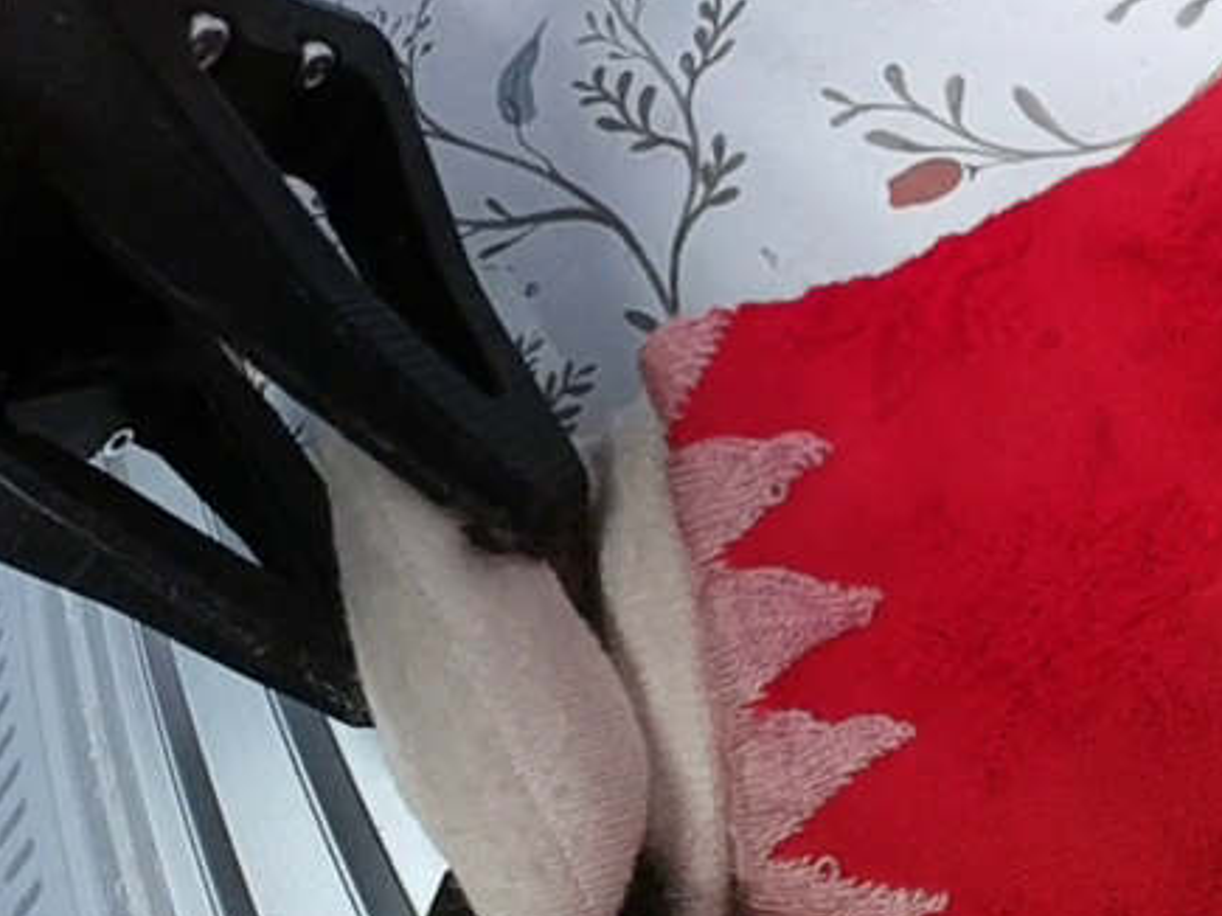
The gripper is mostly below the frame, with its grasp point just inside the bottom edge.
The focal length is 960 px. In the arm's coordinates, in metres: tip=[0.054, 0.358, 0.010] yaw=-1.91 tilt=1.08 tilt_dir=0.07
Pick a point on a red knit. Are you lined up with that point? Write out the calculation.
Red knit: at (1125, 479)
Going straight down, the gripper lands at: (600, 898)
Error right in the picture: about 0.065 m
Error up in the picture: about 0.030 m
Picture right, in the arm's axes = (cos(yaw), sin(yaw)) = (cos(-1.91), sin(-1.91)) = (-0.333, -0.943)
Picture up, in the arm's axes = (-sin(yaw), cos(yaw)) = (0.943, -0.333)
Move = error right * picture right + error up * picture up = 0.065 * (-0.333, -0.943) + 0.030 * (0.943, -0.333) = (0.007, -0.071) m
New position = tip + move = (0.054, 0.358) + (0.007, -0.071) = (0.061, 0.287) m
Length of the move = sqrt(0.007^2 + (-0.071)^2) = 0.071 m
Lined up (within 0.02 m)? 0.071 >= 0.02, so no
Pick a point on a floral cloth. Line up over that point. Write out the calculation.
Floral cloth: at (748, 15)
Going straight down, the gripper lands at: (600, 898)
Error right in the picture: about 0.034 m
Error up in the picture: about 0.128 m
Picture right, in the arm's axes = (cos(yaw), sin(yaw)) = (cos(-1.91), sin(-1.91)) = (-0.333, -0.943)
Picture up, in the arm's axes = (-sin(yaw), cos(yaw)) = (0.943, -0.333)
Move = error right * picture right + error up * picture up = 0.034 * (-0.333, -0.943) + 0.128 * (0.943, -0.333) = (0.109, -0.075) m
New position = tip + move = (0.054, 0.358) + (0.109, -0.075) = (0.163, 0.283) m
Length of the move = sqrt(0.109^2 + (-0.075)^2) = 0.132 m
Already lined up (within 0.02 m)? 0.132 >= 0.02, so no
